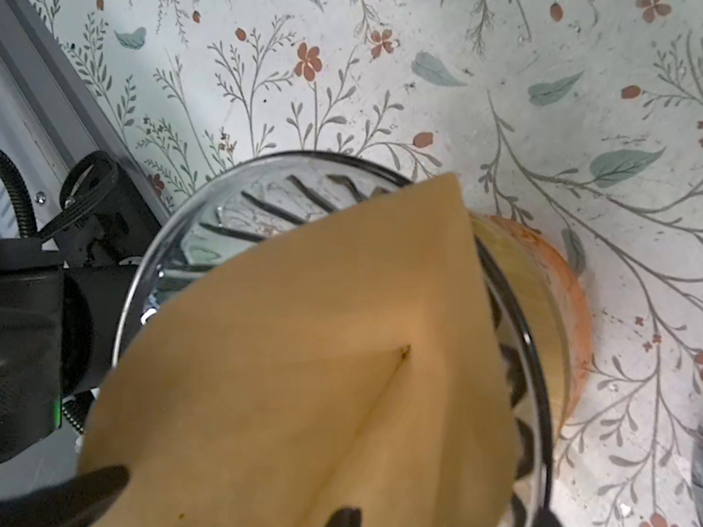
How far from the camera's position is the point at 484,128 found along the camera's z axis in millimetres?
254

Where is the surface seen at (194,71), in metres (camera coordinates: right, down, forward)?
(-0.092, -0.111, 0.348)

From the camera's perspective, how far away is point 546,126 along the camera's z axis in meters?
0.24

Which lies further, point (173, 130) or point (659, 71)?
point (173, 130)

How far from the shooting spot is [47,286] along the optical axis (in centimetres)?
26.9

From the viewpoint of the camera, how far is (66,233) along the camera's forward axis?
393mm

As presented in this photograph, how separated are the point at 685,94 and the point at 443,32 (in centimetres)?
11.8

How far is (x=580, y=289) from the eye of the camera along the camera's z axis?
0.768 ft

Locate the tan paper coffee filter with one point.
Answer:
(300, 395)

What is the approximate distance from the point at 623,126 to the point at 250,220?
6.76 inches

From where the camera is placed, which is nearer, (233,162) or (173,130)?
(233,162)

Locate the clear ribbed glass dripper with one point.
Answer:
[199,224]

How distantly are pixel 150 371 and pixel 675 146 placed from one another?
0.693ft

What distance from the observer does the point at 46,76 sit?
16.52 inches

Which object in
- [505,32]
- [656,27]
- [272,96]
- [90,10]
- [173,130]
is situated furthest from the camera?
[90,10]

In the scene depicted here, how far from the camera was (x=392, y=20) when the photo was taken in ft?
0.91

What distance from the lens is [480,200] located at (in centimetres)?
25.7

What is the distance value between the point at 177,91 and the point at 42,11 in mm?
141

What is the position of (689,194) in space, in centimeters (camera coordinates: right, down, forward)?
(14.3, -2.7, 20.9)
